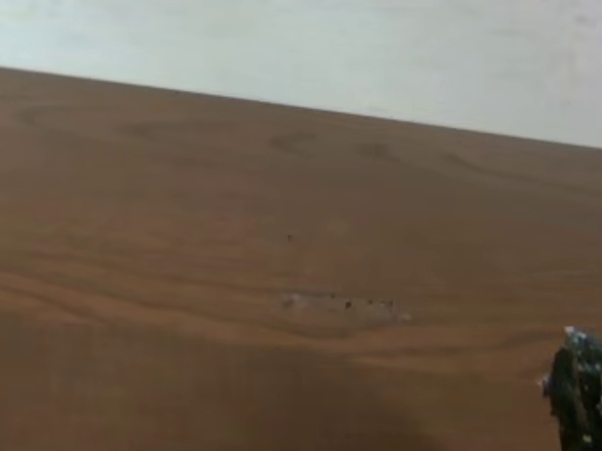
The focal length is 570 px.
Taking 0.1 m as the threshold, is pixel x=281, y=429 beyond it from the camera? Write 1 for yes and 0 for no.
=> 1
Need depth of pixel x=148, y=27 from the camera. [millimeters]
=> 561 mm
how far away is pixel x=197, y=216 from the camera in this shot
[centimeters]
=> 41.4 cm
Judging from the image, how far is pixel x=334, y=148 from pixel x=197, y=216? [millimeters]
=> 173 mm
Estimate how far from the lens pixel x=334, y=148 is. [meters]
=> 0.533 m
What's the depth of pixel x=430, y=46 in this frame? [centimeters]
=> 58.1 cm
